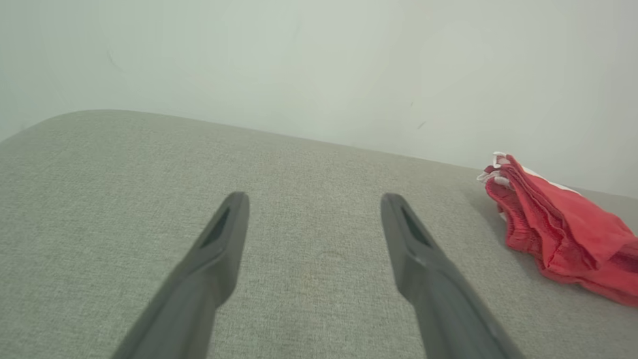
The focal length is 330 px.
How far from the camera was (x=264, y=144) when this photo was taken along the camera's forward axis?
1.388 feet

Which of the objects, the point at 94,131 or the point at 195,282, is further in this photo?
the point at 94,131

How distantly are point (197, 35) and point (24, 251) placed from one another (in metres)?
0.467

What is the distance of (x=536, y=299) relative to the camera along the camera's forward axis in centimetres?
26.2

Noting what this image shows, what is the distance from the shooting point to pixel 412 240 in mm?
83

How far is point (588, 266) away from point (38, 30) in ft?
2.740

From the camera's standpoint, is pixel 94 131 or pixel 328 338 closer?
pixel 328 338

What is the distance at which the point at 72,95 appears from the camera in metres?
0.604

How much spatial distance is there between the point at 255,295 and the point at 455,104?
1.876ft

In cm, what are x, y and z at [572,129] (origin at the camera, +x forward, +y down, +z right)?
(67.9, -10.1, 51.5)

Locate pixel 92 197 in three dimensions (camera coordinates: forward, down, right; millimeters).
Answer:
(269, 15, -193)

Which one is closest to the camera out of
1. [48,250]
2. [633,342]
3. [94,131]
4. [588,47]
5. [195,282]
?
[195,282]

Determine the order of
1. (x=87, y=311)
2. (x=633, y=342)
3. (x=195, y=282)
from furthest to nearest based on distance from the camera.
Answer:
(x=633, y=342) → (x=87, y=311) → (x=195, y=282)

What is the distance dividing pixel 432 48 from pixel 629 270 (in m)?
0.454

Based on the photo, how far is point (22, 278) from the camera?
7.64 inches

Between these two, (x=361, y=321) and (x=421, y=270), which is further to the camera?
(x=361, y=321)

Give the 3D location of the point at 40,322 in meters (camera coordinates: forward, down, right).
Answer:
(0.174, 0.083, -0.161)

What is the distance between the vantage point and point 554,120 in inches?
26.29

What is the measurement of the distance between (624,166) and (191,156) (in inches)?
34.94

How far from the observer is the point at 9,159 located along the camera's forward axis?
1.005 ft

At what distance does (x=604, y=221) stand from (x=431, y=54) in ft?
1.335

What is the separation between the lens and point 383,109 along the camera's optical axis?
25.40 inches

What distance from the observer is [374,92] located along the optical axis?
62.9cm
